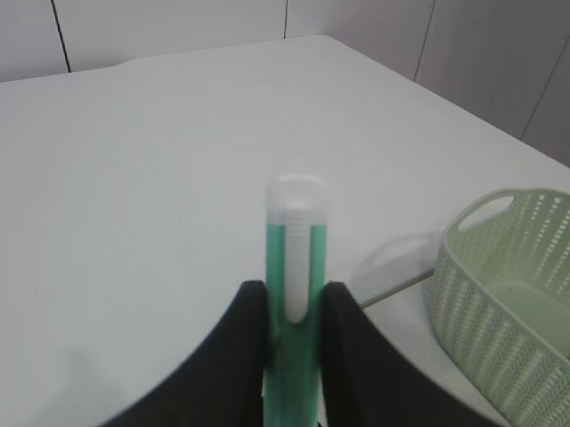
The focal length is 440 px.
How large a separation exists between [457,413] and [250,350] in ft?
0.120

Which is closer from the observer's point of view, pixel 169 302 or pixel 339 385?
pixel 339 385

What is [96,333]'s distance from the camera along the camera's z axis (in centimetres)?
33.4

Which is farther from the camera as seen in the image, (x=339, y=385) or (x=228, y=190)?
(x=228, y=190)

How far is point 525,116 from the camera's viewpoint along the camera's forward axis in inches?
59.59

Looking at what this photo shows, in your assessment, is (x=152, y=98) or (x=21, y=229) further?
(x=152, y=98)

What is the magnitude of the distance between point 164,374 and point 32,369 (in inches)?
3.60

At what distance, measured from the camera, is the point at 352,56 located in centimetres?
82.9

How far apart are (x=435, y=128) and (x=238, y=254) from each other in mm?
373

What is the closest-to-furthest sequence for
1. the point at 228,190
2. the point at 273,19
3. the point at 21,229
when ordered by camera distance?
the point at 21,229 < the point at 228,190 < the point at 273,19

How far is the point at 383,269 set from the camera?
404 millimetres

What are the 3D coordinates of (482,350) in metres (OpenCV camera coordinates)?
(0.127, 0.098, 0.285)

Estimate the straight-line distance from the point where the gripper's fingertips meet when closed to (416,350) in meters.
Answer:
0.253

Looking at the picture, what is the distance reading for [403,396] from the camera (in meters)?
0.068

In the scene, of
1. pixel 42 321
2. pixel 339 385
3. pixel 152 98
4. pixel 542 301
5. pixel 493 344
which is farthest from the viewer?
pixel 152 98

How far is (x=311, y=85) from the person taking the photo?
2.350 ft

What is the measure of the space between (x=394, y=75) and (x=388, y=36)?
282 mm

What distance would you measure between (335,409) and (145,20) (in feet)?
2.489

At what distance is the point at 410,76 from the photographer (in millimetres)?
1119

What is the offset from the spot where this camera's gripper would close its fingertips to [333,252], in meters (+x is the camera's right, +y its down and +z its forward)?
(0.044, 0.019, 0.297)

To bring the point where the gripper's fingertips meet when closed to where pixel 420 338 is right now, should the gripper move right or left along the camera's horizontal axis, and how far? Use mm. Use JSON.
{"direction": "right", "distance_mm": 104}

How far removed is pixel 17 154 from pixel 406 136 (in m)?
0.487

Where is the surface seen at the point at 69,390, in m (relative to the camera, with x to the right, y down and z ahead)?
(-0.146, 0.129, 0.298)

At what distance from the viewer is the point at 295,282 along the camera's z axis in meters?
0.109

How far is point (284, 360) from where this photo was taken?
0.112 metres

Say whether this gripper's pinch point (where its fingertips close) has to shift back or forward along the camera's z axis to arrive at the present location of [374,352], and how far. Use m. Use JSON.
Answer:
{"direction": "back", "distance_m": 0.038}

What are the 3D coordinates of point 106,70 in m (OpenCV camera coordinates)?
(-0.287, -0.208, 0.710)
